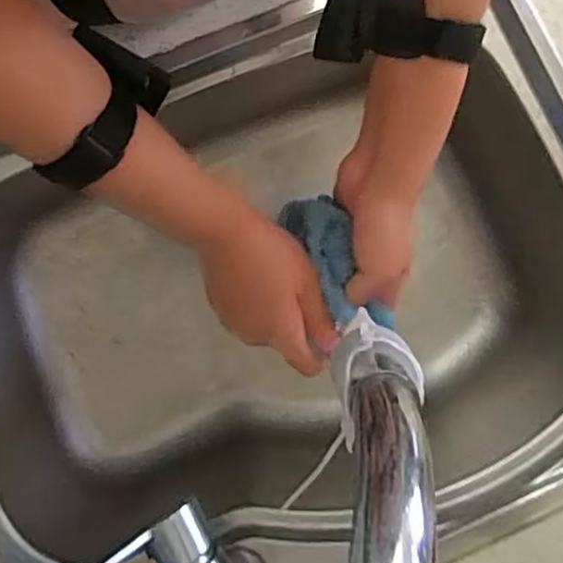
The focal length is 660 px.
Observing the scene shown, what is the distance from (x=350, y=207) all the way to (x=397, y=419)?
0.22 meters

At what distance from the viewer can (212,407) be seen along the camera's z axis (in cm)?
71.0

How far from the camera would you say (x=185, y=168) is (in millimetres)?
382

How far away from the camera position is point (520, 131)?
0.67 m

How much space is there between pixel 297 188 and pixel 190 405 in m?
0.25

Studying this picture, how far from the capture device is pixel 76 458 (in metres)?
0.66

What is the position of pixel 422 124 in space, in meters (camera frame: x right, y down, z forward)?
(0.083, -0.095, 0.385)

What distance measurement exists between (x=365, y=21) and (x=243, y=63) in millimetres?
163

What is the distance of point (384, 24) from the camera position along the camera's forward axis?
0.37m

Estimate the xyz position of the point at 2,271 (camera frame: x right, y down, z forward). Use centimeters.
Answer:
(-26.6, -1.4, 62.7)

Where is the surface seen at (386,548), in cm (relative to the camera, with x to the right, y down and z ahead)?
(2.8, 6.8, 20.3)

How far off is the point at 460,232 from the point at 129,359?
369 millimetres

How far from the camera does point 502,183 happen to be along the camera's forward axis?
69.1cm

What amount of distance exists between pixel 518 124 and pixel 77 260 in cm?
47.5

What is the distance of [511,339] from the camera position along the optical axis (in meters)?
0.69

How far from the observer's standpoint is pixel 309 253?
1.427 feet

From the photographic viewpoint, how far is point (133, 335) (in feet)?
2.31
